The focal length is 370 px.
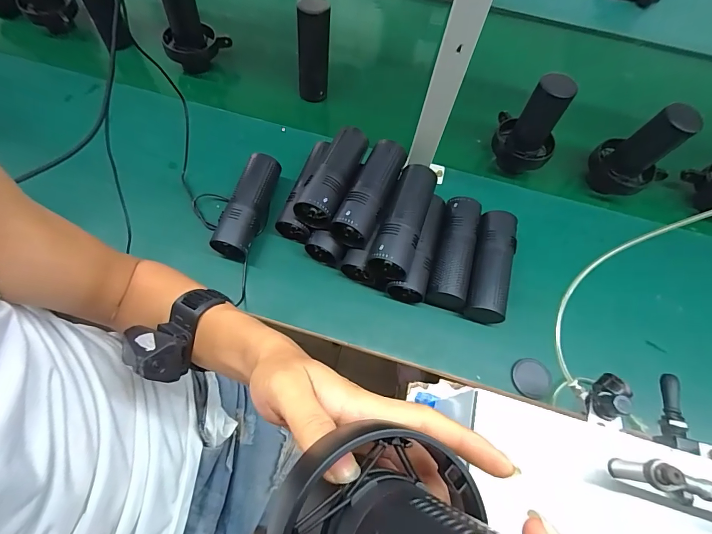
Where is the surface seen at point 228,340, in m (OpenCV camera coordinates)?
(-0.098, 0.056, 0.287)

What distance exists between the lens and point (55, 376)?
288 millimetres

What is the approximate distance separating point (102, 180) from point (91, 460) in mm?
465

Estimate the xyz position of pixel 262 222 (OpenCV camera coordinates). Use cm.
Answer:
(-15.1, -7.2, 59.1)

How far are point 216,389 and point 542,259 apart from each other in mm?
518

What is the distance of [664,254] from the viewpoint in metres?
0.60

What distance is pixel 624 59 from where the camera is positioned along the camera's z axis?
893mm

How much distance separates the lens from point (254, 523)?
435 mm

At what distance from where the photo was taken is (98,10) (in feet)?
2.17

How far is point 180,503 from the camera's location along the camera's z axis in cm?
35.4

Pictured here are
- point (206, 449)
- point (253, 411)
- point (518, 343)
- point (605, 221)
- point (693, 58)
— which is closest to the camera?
point (206, 449)

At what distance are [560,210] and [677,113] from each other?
0.20 meters

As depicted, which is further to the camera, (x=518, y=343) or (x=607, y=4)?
(x=607, y=4)

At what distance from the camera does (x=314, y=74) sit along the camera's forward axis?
26.07 inches

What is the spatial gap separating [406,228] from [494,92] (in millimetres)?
413

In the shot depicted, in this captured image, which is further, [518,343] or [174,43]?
[174,43]

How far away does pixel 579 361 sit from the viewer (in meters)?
0.54

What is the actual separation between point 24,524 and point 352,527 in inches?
9.42

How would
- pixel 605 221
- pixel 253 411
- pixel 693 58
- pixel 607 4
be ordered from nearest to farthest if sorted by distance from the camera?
pixel 253 411 → pixel 605 221 → pixel 693 58 → pixel 607 4

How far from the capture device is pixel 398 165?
56.2 cm

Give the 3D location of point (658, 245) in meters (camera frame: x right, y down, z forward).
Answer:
(0.473, -0.035, 0.606)

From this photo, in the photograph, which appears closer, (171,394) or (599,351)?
(171,394)

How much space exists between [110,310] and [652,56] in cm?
117.9
